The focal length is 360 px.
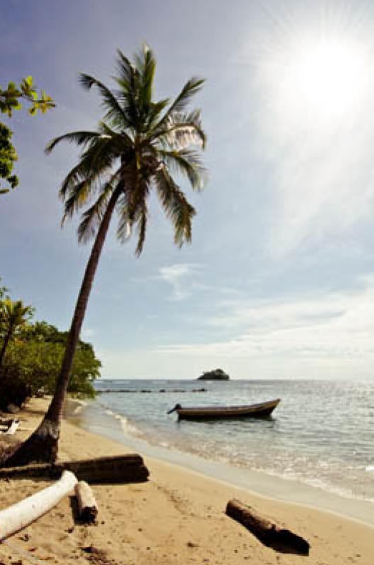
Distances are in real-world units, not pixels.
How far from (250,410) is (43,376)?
62.4 ft

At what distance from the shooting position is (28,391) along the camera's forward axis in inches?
895

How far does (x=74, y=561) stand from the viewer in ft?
14.2

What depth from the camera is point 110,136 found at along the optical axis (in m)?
10.5

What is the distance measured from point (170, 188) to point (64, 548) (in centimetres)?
936

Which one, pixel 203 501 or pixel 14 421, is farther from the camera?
pixel 14 421

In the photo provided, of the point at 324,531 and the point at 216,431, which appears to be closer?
the point at 324,531

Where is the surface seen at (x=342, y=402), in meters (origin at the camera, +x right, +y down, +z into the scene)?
(26.48, 20.48, 60.65)

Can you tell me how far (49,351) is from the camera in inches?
988

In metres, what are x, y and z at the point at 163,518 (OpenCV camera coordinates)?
(-0.42, 4.23, 6.35)

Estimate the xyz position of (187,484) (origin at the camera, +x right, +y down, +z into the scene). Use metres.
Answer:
(0.00, 5.38, 9.44)

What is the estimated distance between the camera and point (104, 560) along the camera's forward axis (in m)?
4.47

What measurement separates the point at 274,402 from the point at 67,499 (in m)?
30.7

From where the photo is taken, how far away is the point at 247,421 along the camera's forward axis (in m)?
30.6

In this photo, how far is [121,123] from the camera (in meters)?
11.3

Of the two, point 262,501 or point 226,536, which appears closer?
point 226,536

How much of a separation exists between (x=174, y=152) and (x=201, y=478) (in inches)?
395

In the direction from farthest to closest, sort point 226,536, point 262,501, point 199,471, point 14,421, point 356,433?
point 356,433 → point 14,421 → point 199,471 → point 262,501 → point 226,536

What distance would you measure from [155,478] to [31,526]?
4789 mm

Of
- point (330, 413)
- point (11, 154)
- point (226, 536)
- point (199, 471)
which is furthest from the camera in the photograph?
point (330, 413)

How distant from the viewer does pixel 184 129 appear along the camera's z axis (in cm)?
1125

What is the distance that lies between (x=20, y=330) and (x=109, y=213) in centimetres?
1100

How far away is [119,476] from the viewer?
818 centimetres
